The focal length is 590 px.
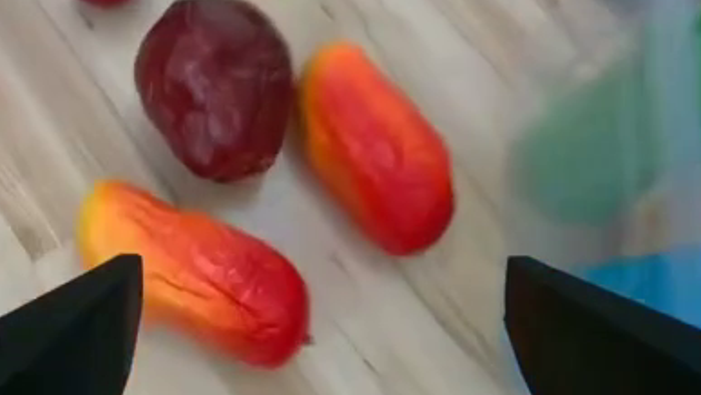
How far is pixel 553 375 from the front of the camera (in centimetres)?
9.6

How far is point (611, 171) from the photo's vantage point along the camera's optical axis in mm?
296

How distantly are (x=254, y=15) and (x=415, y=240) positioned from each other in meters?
0.135

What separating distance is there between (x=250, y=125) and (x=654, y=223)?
6.76 inches

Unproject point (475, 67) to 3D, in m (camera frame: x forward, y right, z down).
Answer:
(0.384, 0.077, -0.082)

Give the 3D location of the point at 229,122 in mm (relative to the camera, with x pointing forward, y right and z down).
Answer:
(259, -54, -33)

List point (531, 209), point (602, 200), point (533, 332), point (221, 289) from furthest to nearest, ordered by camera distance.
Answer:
point (531, 209), point (602, 200), point (221, 289), point (533, 332)

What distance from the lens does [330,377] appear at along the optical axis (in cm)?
30.7

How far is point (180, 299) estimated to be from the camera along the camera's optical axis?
0.809 ft

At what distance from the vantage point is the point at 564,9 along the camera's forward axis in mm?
390

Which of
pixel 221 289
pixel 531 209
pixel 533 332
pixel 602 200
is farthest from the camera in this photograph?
pixel 531 209

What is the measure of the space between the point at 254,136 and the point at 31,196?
125mm

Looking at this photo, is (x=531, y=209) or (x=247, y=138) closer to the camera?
(x=247, y=138)

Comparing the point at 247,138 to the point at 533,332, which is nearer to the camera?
the point at 533,332

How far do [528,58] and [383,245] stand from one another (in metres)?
0.176

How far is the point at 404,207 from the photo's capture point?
0.291 metres

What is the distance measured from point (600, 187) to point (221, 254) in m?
0.187

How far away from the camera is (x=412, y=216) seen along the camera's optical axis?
292 mm

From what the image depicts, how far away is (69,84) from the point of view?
0.308 m

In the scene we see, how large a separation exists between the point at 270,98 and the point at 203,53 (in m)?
0.037

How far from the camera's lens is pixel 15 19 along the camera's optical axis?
12.15 inches

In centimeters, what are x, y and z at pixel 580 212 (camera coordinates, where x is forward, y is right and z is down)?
(32.5, 11.7, 0.8)
